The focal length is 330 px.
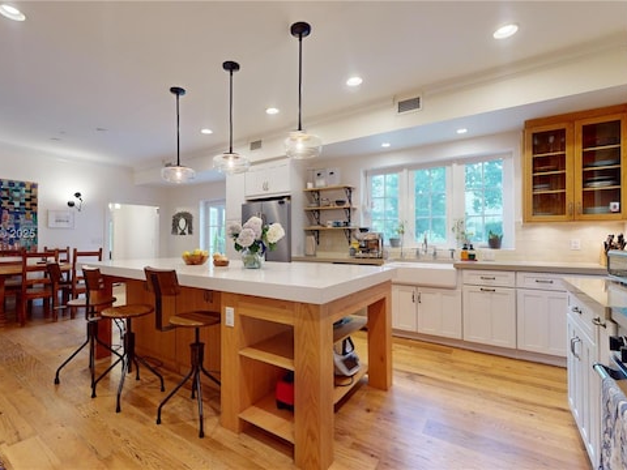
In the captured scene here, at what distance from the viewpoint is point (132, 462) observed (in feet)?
5.49

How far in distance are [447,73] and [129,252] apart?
308 inches

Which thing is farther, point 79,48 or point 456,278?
point 456,278

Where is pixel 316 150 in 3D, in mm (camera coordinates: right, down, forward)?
(12, -714, 2822)

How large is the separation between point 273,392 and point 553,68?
3394 mm

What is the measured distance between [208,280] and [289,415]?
3.13 ft

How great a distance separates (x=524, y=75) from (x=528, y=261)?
1.87m

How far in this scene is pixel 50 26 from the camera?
2.20m

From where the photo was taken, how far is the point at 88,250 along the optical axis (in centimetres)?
596

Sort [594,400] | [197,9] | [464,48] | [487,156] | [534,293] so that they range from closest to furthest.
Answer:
[594,400] < [197,9] < [464,48] < [534,293] < [487,156]

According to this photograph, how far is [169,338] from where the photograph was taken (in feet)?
9.40

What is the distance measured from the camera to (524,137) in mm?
3583

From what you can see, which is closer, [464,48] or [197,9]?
[197,9]

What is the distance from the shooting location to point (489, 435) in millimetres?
2070

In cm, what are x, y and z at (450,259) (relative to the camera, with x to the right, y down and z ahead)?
(164, 29, 421)

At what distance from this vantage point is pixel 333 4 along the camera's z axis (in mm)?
2147

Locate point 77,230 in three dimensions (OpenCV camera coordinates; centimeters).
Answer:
(-440, -9, 581)

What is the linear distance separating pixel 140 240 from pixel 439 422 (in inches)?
298

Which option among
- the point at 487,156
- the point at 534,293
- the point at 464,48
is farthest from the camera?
the point at 487,156

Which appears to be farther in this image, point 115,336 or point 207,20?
point 115,336

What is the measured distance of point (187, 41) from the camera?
2.46 meters

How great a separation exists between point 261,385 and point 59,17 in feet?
9.32

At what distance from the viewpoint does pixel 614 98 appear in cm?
301
